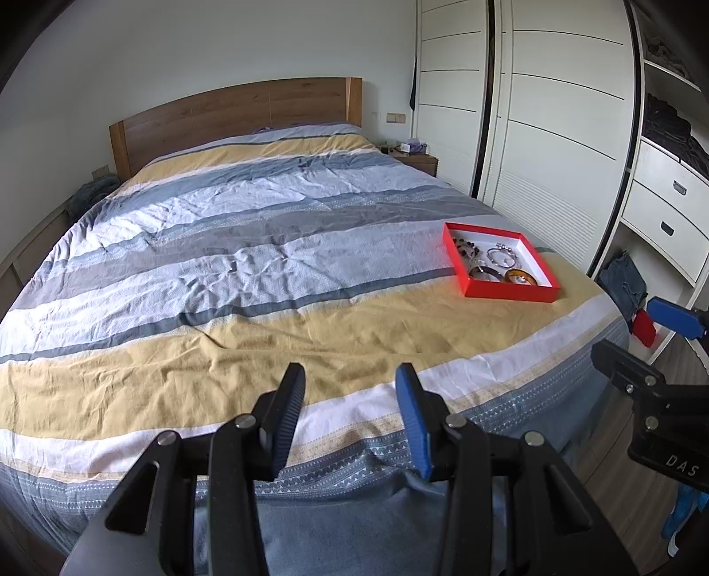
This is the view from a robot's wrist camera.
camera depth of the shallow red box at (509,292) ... 0.4 m
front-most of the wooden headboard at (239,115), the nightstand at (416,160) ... The wooden headboard
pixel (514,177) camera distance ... 1.2 m
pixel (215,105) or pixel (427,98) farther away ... Pixel (427,98)
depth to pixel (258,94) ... 1.4 m
